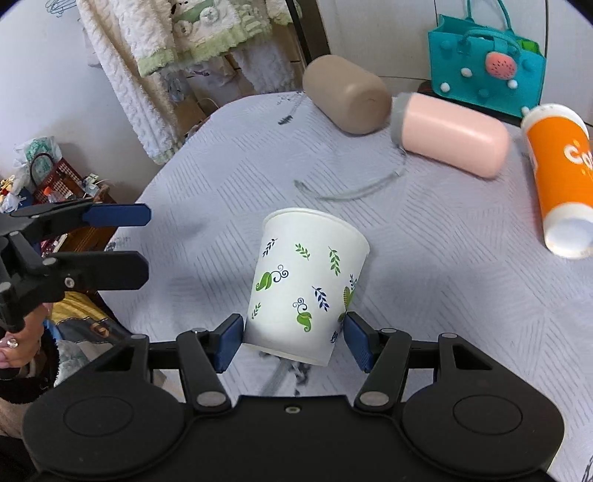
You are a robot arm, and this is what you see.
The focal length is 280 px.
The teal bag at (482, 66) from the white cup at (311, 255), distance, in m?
about 0.660 m
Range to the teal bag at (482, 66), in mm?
about 397 mm
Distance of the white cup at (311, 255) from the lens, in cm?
about 13.2 cm
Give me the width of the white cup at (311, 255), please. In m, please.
about 0.051 m
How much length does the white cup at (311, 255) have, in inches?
about 2.9 in
